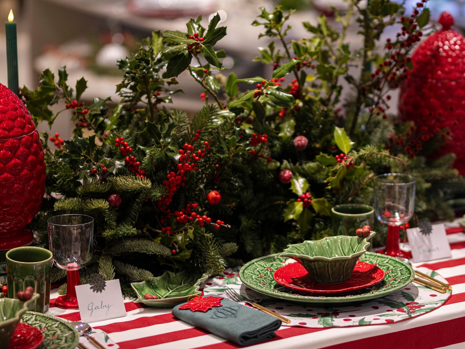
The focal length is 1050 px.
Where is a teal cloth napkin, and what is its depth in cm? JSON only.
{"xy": [232, 321], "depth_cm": 171.5}
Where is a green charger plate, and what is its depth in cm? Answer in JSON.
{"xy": [272, 289], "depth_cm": 182.1}
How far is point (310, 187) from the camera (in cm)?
213.2
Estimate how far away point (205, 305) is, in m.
1.778
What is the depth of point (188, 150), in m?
1.909
